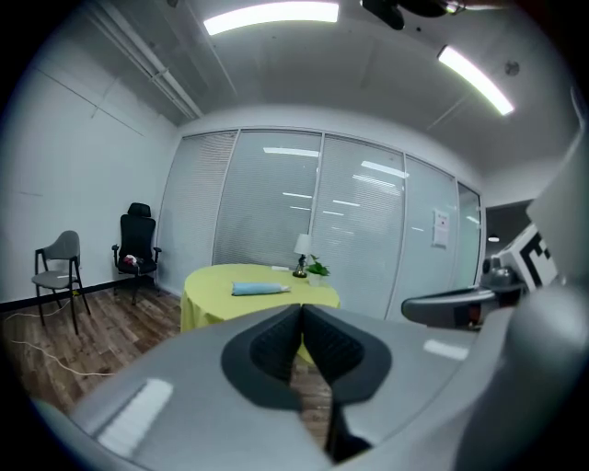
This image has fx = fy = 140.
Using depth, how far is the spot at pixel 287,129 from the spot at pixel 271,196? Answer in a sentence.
The distance is about 3.0 ft.

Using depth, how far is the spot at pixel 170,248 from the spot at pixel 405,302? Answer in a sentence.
The distance is about 7.5 ft.

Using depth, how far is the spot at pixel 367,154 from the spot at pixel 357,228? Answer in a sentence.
The distance is about 3.1 ft.

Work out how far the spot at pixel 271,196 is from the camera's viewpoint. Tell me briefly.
Close to 4.8 ft.

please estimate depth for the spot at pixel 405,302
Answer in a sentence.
It's 0.4 ft away.

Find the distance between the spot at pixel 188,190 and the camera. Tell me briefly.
About 5.0 ft from the camera.

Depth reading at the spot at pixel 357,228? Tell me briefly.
Estimated at 4.6 ft.

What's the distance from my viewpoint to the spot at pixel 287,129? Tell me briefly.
About 4.8 ft.

